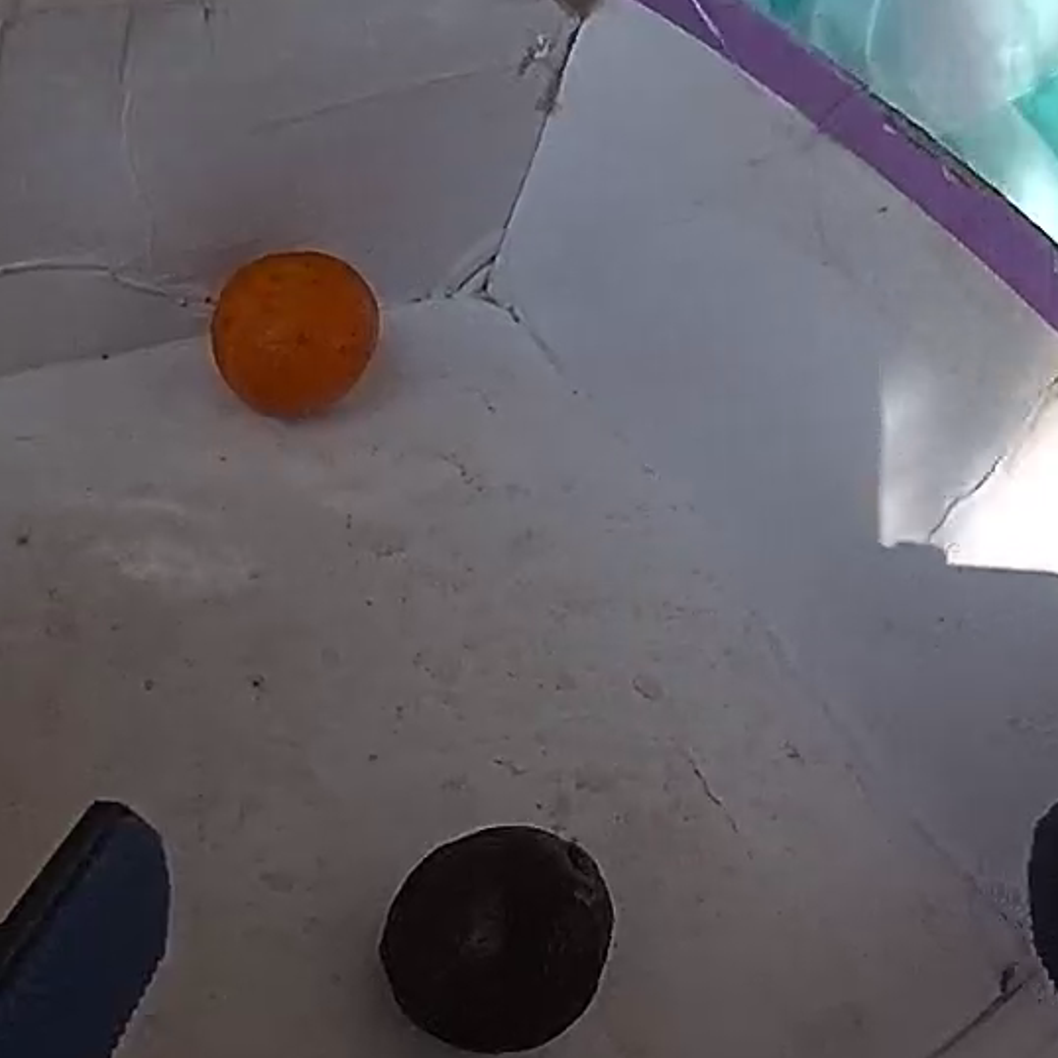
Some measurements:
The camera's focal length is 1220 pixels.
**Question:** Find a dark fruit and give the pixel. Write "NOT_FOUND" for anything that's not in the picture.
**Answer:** (496, 937)

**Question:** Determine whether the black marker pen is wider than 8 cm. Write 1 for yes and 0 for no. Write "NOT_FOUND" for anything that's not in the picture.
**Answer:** NOT_FOUND

